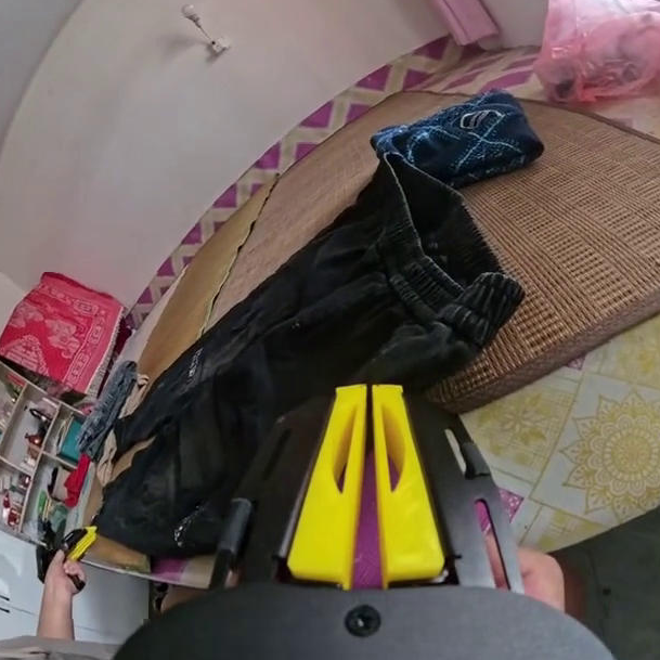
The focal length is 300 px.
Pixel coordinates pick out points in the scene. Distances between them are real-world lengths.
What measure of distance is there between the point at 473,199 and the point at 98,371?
4.546 m

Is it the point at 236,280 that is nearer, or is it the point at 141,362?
the point at 236,280

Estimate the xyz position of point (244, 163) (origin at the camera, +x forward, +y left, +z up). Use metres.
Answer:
(3.133, 0.960, 1.855)

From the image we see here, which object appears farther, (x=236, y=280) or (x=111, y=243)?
(x=111, y=243)

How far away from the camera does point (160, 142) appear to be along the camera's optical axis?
2.856m

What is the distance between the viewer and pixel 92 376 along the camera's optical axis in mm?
3409

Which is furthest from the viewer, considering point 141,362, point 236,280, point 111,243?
point 111,243

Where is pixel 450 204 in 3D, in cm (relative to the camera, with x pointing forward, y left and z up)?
(66.4, -27.3, 30.3)

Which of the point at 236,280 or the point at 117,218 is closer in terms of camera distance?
the point at 236,280

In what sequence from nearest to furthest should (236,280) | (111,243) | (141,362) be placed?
1. (236,280)
2. (141,362)
3. (111,243)

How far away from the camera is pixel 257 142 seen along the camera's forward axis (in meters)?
3.000

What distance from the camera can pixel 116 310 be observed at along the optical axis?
4.033 metres

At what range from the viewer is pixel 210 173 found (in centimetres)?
316.8

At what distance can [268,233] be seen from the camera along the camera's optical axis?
1.875 metres

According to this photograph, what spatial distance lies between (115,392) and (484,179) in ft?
6.808

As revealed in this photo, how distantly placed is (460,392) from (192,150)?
12.198 feet

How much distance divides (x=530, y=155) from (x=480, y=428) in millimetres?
797

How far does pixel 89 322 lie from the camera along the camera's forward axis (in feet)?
12.087

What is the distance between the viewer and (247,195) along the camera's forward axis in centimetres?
335.4

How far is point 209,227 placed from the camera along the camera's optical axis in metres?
3.556

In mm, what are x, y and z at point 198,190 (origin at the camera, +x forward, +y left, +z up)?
(3271, 1523, 1646)

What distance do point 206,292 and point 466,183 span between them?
5.621ft

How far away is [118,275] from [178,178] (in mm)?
1683
